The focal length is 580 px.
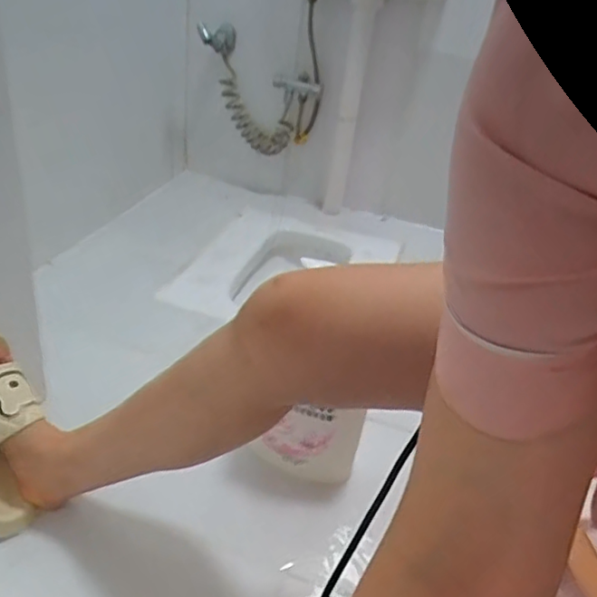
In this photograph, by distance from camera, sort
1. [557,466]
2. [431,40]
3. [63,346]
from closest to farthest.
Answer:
1. [557,466]
2. [63,346]
3. [431,40]

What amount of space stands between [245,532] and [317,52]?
1.179 metres

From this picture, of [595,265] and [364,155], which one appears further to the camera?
[364,155]

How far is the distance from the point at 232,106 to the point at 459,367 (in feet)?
4.985

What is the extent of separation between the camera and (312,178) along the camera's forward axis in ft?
5.318

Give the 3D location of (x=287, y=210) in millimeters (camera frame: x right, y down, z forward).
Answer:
(-30, -242, 1600)

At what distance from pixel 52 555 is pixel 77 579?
0.135ft

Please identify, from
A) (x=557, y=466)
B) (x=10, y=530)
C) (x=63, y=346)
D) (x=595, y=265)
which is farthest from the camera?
(x=63, y=346)

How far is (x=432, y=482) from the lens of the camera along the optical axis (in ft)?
0.872

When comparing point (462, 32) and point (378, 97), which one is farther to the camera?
point (378, 97)

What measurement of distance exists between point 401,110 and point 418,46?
23.4cm

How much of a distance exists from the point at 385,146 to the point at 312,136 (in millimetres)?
208

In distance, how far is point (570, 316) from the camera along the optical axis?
0.227 m

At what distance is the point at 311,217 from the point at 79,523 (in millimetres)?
1070

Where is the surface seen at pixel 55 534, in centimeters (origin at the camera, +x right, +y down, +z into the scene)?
(-28.1, 27.3, 67.5)

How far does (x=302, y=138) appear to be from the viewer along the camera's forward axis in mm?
1609

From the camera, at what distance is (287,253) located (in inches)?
59.71

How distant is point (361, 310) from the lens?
0.451 metres

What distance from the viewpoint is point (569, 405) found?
241 millimetres

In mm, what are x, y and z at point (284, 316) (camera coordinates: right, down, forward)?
(-11, 14, 450)

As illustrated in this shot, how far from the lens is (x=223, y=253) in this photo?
1.360 metres

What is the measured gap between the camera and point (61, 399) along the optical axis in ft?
3.916

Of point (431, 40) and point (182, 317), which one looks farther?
point (431, 40)
